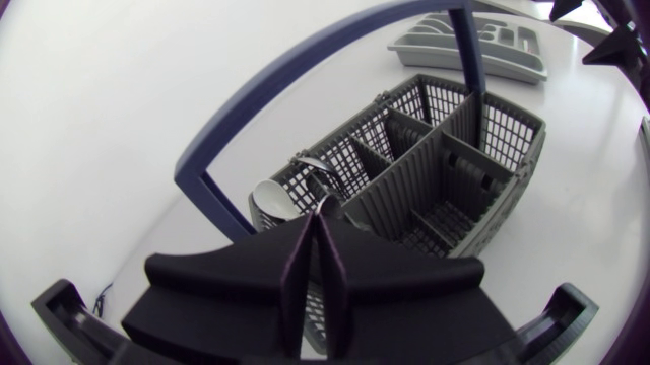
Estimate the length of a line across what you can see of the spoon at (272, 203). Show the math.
Physical span ≈ 2.5 cm
Opposite edges: (263, 211), (286, 193)
Span in the image = √((286 - 263)² + (211 - 193)²) = 29 px
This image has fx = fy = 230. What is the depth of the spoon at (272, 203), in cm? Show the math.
Distance from the camera = focal length · physical span / span in the image = 230 · 2.5 / 29 = 19.8 cm
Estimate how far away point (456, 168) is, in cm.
16.4
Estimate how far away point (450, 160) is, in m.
0.17
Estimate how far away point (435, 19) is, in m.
0.48
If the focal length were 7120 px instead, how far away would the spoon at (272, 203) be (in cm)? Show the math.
Distance from the camera = focal length · physical span / span in the image = 7120 · 2.5 / 29 = 613.8 cm
